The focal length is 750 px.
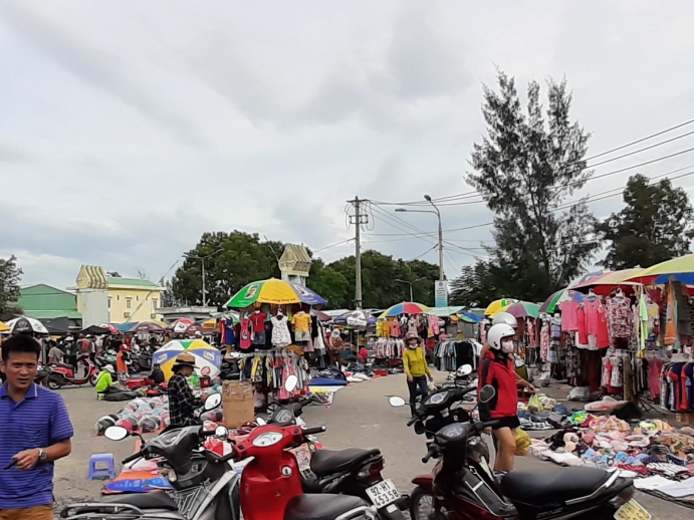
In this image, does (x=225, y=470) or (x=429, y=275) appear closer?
(x=225, y=470)

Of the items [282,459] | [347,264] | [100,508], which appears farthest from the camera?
[347,264]

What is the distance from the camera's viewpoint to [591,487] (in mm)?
4333

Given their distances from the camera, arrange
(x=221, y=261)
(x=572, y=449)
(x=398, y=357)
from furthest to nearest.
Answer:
1. (x=221, y=261)
2. (x=398, y=357)
3. (x=572, y=449)

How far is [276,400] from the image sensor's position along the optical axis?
13.5 meters

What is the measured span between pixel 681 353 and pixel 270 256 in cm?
5401

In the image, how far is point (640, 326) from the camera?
12093mm

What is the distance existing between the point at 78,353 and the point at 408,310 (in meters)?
11.1

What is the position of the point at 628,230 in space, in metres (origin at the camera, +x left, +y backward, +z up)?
(-12.00, -34.54, 1.20)

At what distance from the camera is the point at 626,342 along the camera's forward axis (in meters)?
13.0

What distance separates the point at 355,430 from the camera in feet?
36.9

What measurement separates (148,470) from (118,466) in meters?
4.40

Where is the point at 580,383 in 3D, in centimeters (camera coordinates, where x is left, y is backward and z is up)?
(-458, -1563, -254)

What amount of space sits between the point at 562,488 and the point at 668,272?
7.51m

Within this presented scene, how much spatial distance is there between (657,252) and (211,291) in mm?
38410

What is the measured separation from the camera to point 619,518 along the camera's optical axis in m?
4.30

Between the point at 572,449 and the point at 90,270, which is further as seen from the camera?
the point at 90,270

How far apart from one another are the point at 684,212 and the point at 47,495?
35.0 m

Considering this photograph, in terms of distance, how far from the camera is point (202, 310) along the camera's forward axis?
4702 centimetres

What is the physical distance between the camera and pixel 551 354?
17.5 m

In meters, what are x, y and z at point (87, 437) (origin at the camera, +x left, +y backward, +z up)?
(4.00, -10.89, -2.71)

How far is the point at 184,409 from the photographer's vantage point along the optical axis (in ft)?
28.1

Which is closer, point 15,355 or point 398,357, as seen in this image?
point 15,355
